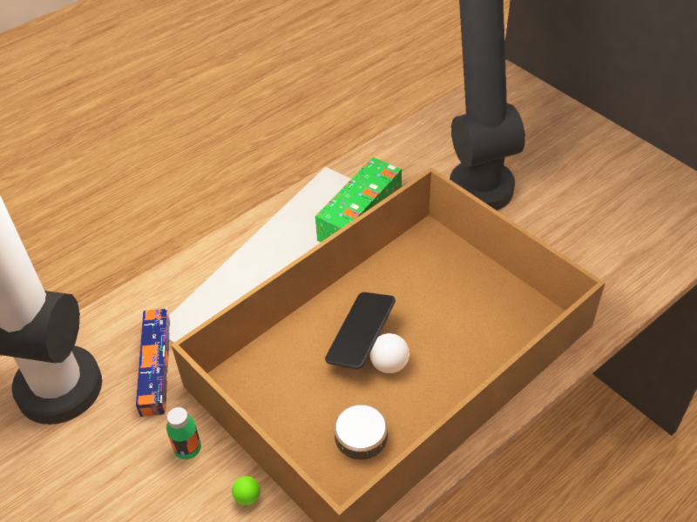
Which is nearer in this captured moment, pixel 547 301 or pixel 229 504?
pixel 229 504

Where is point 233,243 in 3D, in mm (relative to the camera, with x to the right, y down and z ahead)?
(-223, -35, 1713)

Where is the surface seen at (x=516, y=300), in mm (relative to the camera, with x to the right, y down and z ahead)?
(304, 72, 1594)

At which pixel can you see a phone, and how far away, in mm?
[360,330], 1493 mm

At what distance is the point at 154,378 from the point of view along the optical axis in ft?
4.786

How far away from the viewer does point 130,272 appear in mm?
2777

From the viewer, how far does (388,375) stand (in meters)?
1.494

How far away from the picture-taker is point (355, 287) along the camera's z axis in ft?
5.333

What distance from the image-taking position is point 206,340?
1452 millimetres

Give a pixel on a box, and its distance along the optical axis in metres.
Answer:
(358, 197), 1.686 metres

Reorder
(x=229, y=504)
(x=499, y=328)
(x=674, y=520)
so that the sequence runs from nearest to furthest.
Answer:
(x=229, y=504) < (x=499, y=328) < (x=674, y=520)

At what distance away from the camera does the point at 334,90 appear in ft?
11.063

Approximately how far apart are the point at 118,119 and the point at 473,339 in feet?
7.098

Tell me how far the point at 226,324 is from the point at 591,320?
2.061 feet

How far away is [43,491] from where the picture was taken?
137.0 cm

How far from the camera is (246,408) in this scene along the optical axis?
57.39 inches

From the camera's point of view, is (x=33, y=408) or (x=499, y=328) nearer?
(x=33, y=408)

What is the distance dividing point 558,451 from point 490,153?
3.326ft

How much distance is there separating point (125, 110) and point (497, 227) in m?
2.119
